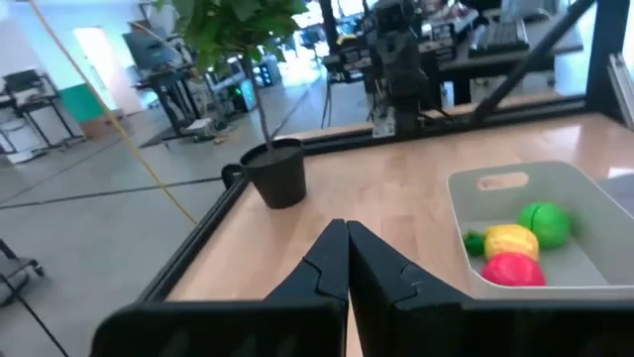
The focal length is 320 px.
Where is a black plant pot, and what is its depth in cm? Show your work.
Position in the image: (273, 170)
Edge pixels: (271, 153), (288, 207)
Apparent span = √((288 - 271)² + (207 - 153)²) = 57 px
True span ≈ 10.5 cm
Distance = focal length · true span / apparent span = 320 · 10.5 / 57 = 58.9 cm
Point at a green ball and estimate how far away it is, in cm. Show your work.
Position in the image: (545, 218)
Edge pixels: (535, 234), (562, 210)
Apparent span = √((562 - 535)² + (234 - 210)²) = 36 px
True span ≈ 3.9 cm
Distance = focal length · true span / apparent span = 320 · 3.9 / 36 = 34.7 cm
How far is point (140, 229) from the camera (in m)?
2.580
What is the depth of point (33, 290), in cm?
216.3
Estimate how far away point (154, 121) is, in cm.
571.6
